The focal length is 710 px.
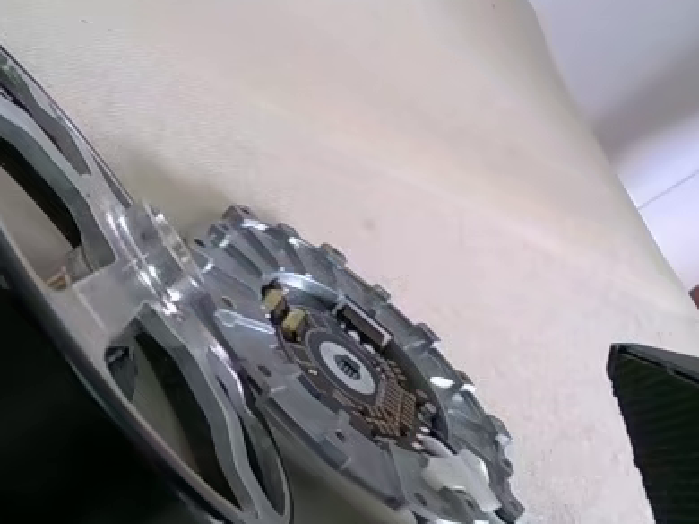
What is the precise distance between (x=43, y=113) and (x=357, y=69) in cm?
21.7

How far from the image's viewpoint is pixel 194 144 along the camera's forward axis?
0.187m

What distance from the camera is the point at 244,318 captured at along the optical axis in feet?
0.448

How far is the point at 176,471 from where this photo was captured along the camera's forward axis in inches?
2.35

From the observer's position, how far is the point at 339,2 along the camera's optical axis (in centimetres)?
33.9

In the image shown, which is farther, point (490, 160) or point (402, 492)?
point (490, 160)

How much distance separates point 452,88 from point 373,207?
0.180 metres

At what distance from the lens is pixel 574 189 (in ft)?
1.570

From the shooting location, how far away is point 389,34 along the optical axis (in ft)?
1.215

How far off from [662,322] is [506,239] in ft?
0.601

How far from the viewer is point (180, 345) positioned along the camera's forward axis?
0.112m

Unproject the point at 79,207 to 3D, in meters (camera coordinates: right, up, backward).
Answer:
(-0.043, 0.009, -0.110)

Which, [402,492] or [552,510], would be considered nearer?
[402,492]

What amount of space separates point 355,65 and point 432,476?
0.712 ft

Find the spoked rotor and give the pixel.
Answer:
[17, 295]

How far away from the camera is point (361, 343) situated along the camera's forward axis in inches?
6.55

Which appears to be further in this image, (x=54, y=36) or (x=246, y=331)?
(x=54, y=36)

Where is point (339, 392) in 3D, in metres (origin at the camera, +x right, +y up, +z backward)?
(-0.002, -0.026, -0.139)
